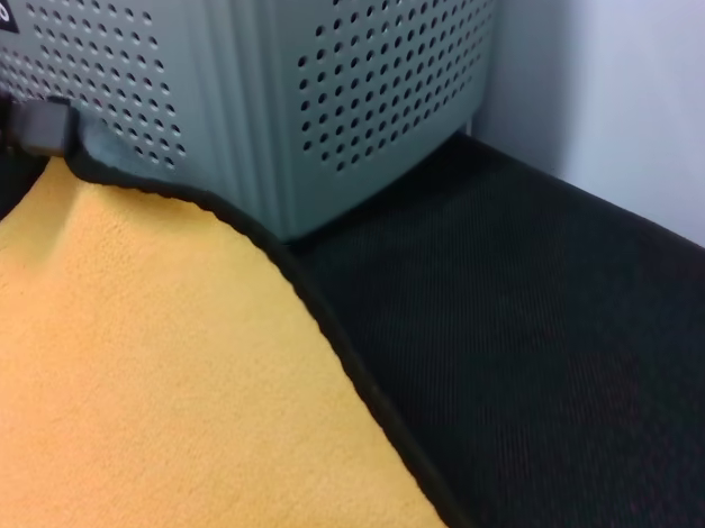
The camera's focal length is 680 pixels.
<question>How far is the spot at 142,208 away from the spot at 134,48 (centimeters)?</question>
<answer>7.1</answer>
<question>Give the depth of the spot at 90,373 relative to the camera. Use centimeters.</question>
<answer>26.4</answer>
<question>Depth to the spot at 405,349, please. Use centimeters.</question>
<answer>27.8</answer>
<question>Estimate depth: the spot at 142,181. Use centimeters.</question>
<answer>32.1</answer>
